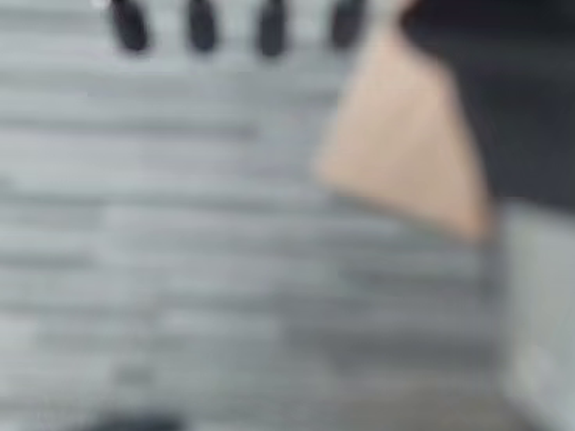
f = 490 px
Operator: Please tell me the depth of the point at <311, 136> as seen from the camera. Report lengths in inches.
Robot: 24.3 in.
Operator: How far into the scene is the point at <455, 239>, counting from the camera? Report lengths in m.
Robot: 0.590 m.
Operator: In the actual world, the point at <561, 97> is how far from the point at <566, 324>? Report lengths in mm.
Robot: 71 mm.
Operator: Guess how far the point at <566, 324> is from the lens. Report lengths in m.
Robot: 0.141 m.
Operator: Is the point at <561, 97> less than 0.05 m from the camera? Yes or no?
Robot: No.
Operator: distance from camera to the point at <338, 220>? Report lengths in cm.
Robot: 57.6 cm.
